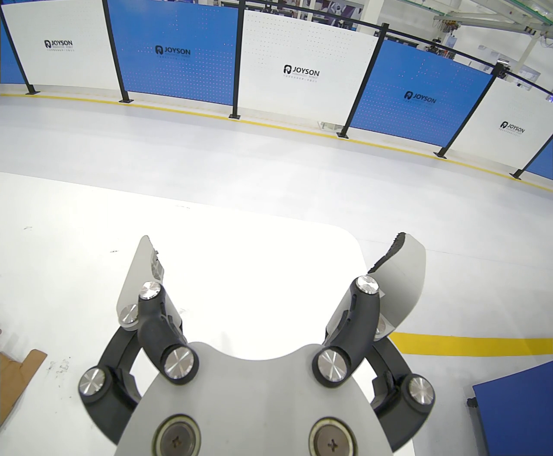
camera range to the point at column 357, row 81	208.6 centimeters
Euclidean the point at column 371, row 280–the point at column 357, row 81	270.8 centimeters
shallower of the point at column 373, row 159 and the point at column 359, row 346	the point at column 359, row 346
distance from camera to the point at column 225, row 41	194.4 centimeters
the point at column 441, row 435 distance from viewpoint	72.1 centimeters
the point at column 371, row 280 camera depth	8.7 centimeters
3D dist the point at column 441, row 435 to the point at column 225, row 41	311.9 centimeters
